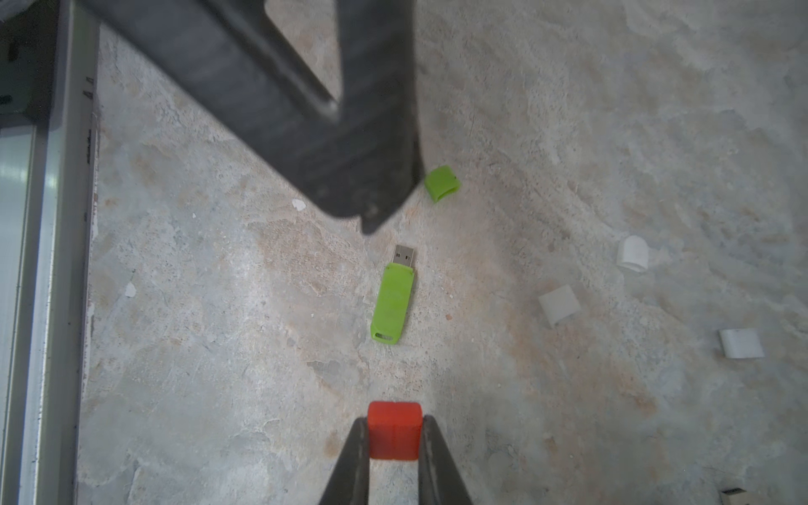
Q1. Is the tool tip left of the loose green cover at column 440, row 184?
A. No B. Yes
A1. B.

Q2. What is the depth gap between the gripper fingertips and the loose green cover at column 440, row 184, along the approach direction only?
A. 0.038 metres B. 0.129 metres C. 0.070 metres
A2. B.

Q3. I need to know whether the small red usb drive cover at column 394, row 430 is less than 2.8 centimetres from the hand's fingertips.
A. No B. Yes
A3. B.

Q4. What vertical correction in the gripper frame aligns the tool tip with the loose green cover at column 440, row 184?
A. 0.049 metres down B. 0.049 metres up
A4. B.

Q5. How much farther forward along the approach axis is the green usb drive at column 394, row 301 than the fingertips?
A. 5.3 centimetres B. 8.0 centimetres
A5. B.

